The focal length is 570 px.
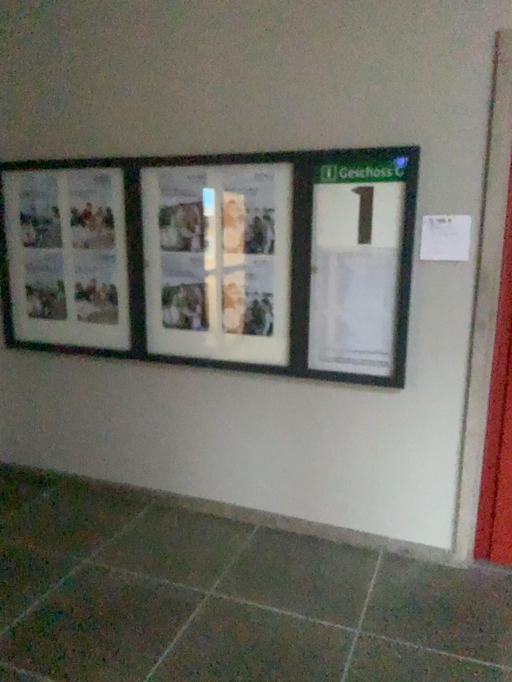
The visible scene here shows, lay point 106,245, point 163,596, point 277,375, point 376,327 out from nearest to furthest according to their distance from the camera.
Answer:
point 163,596
point 376,327
point 277,375
point 106,245

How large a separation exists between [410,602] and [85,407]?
215cm

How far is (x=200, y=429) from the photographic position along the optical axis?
130 inches

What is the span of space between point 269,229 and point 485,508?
1756 millimetres

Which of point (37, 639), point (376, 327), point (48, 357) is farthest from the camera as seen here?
point (48, 357)

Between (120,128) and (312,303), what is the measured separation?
144 centimetres

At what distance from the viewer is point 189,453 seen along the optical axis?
336cm

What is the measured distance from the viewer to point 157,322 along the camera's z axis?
3.26 metres

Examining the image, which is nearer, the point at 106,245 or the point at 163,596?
the point at 163,596

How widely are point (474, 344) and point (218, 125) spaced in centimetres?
166

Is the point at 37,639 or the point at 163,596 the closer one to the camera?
the point at 37,639

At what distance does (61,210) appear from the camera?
3375 millimetres

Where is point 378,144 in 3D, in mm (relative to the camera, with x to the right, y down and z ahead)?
(577, -886, 2680)

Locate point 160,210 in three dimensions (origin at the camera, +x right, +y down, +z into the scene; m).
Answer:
(-0.52, -0.67, 3.13)

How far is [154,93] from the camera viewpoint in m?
3.03

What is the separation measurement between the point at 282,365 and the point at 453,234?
1057 mm

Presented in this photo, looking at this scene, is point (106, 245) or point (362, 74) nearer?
point (362, 74)

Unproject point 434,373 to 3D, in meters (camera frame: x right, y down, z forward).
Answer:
(0.86, 0.19, 2.76)

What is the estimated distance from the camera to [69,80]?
3203mm

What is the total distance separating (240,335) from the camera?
3.10 m

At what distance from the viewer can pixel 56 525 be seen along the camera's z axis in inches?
125

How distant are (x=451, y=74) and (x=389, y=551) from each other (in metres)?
2.29

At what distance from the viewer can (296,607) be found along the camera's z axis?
2516mm
